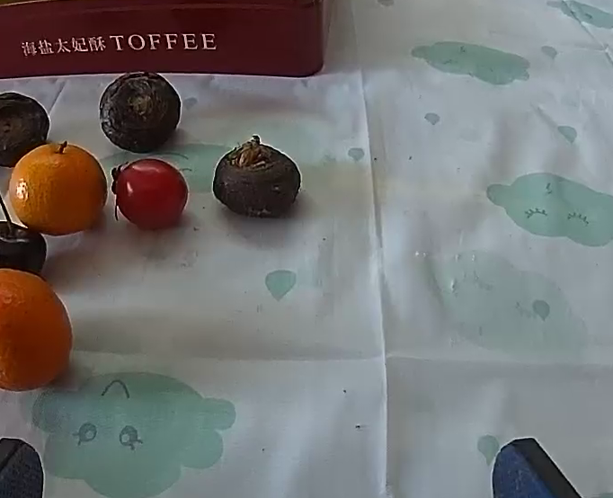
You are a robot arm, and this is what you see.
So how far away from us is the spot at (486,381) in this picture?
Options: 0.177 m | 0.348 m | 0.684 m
0.177 m
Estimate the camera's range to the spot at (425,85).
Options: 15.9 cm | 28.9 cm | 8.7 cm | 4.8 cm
28.9 cm
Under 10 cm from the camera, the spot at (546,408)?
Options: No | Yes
No
